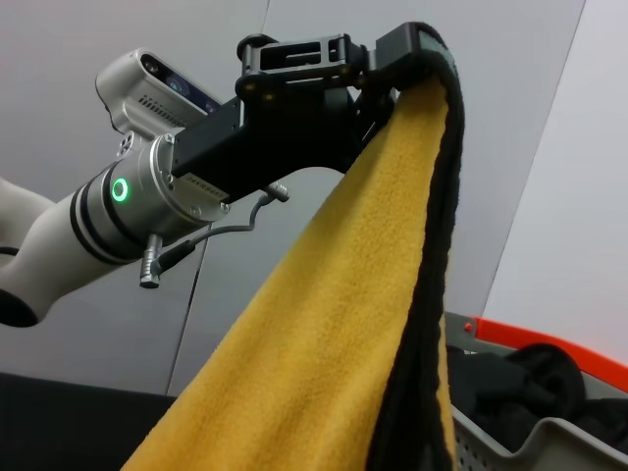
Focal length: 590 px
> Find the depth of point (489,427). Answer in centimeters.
40.7
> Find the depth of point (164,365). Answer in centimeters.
69.9
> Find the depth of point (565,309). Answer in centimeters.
69.2
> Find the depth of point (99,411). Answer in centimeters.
59.8
